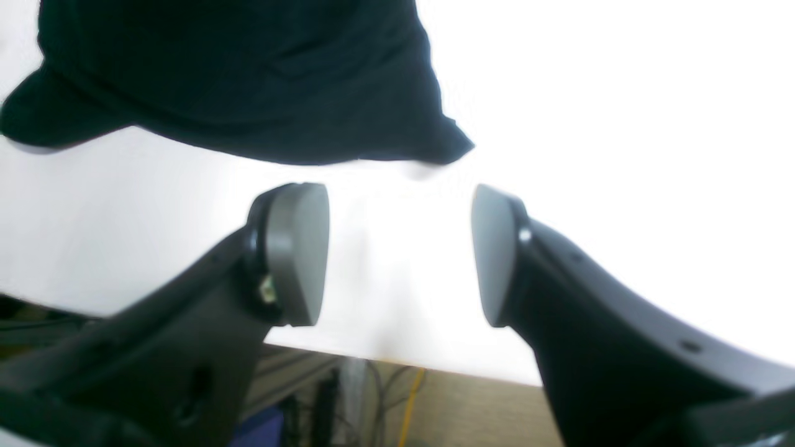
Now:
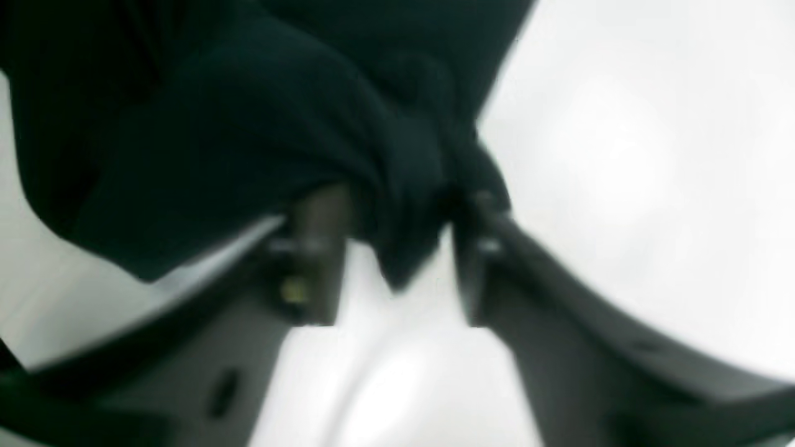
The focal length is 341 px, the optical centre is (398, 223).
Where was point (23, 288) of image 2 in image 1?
[53, 239]
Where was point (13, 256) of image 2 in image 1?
[33, 213]
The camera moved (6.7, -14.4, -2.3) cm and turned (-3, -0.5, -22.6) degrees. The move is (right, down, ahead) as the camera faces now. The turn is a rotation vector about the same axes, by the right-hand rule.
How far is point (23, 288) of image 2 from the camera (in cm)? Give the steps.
In image 1: (53, 239)
Lens distortion: too large to triangulate
Depth by eye ~ 25.7 cm
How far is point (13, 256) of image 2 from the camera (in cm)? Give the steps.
In image 1: (33, 213)
Lens distortion: too large to triangulate
Depth by eye ~ 26.0 cm
